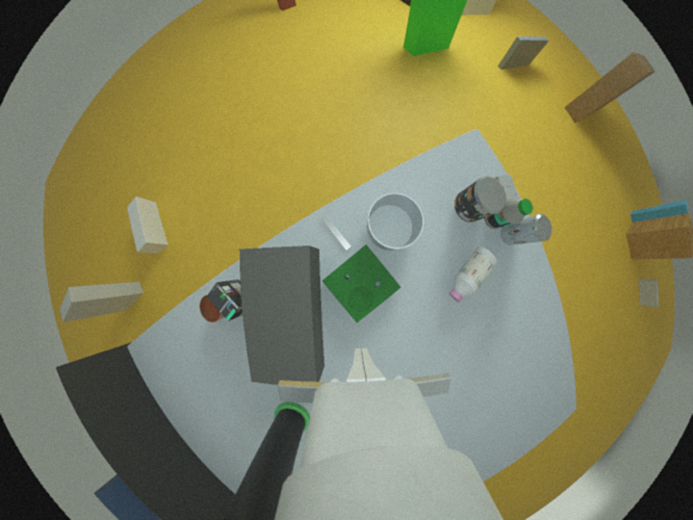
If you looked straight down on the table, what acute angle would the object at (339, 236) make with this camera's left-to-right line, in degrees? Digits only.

52

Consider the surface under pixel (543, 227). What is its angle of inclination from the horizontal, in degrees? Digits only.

0

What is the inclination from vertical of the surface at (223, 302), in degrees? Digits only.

90

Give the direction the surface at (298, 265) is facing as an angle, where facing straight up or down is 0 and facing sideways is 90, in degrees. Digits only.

0

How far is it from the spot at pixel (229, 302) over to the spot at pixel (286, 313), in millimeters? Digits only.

119

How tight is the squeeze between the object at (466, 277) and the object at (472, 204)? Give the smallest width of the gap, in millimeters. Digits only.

55

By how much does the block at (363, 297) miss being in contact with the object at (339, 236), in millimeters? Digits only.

18

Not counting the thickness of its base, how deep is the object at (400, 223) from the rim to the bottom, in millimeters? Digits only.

81

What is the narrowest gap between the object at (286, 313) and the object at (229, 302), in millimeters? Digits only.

11

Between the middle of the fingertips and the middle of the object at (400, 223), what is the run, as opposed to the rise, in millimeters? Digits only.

155

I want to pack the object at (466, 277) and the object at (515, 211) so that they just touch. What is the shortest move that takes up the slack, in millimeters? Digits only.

65

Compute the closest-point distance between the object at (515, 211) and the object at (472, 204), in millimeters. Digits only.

8

